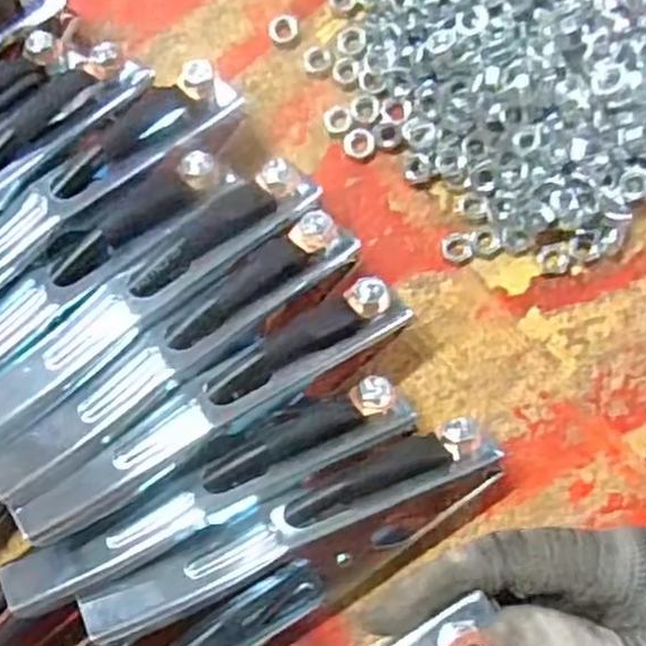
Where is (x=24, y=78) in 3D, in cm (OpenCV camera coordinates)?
(-12.1, -9.9, 31.7)

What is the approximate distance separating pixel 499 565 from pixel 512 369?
111 mm

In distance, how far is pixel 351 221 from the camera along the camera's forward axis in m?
0.352

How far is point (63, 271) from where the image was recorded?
29.2cm

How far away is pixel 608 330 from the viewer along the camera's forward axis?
1.130 feet

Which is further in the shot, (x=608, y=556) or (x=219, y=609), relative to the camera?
(x=219, y=609)

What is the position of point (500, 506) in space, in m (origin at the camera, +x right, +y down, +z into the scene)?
(0.074, 0.077, 0.336)

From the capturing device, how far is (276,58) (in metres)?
0.359

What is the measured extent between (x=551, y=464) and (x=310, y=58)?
0.201 meters

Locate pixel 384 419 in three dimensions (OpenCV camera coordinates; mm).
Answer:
(23, 38, 308)

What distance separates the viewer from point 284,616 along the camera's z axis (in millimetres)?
328

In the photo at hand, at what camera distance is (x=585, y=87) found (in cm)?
32.7

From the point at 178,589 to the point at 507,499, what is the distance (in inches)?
5.67

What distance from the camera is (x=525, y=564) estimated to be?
25.0 centimetres

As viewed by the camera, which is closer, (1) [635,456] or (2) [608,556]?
(2) [608,556]

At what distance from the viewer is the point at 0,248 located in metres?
0.291

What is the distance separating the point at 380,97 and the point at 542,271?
0.327 ft

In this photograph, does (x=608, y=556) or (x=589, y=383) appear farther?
(x=589, y=383)

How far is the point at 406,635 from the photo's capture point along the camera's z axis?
0.807 feet

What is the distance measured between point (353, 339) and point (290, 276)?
0.112 ft
